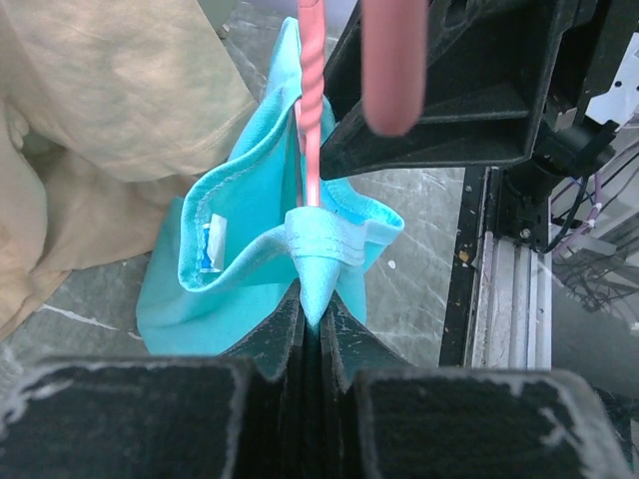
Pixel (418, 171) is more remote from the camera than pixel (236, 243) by 0.348 meters.
